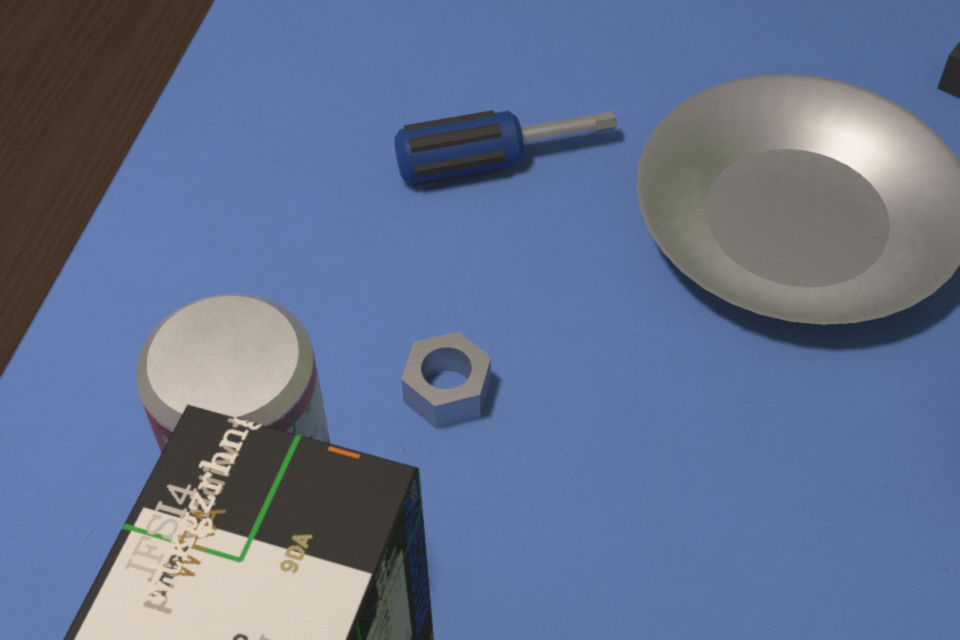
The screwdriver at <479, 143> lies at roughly 62 cm from the camera.
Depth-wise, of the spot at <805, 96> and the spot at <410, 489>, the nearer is the spot at <410, 489>.
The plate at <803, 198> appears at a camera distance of 62 cm.
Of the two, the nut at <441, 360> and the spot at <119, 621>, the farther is the nut at <441, 360>.
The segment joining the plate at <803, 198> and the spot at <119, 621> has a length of 39 cm.
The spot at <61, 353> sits 58 cm from the camera.
